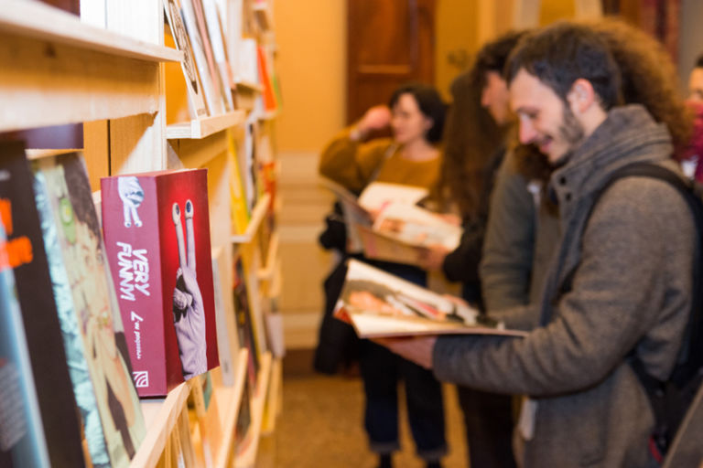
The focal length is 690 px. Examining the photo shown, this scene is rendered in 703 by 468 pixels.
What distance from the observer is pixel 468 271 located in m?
2.48

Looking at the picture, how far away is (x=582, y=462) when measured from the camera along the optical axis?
151 cm

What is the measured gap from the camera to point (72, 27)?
19.7 inches

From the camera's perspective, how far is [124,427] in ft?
2.21

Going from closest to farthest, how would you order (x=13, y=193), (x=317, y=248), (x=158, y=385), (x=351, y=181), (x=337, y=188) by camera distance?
(x=13, y=193), (x=158, y=385), (x=337, y=188), (x=351, y=181), (x=317, y=248)

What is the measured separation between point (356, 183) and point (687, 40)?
6.02 ft

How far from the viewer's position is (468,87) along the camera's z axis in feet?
8.71

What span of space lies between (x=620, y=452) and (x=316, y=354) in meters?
1.78

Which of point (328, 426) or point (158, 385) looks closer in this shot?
point (158, 385)

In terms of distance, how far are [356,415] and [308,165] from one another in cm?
164

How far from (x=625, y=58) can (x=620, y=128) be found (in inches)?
10.1

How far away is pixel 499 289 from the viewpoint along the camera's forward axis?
6.93ft

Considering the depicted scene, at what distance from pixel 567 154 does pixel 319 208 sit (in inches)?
119

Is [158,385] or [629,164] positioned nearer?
[158,385]

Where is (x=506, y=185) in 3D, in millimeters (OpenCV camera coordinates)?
(472, -149, 2100)

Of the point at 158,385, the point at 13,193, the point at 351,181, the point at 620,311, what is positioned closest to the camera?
the point at 13,193

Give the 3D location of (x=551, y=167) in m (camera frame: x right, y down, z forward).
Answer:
(0.55, -0.18, 1.89)

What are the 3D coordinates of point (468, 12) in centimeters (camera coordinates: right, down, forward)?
(80, -153, 474)

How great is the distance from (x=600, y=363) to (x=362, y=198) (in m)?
1.61

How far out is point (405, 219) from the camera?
259 centimetres

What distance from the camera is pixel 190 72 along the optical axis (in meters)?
1.04

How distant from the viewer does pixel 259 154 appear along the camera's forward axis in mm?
2561

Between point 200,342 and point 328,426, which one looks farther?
point 328,426
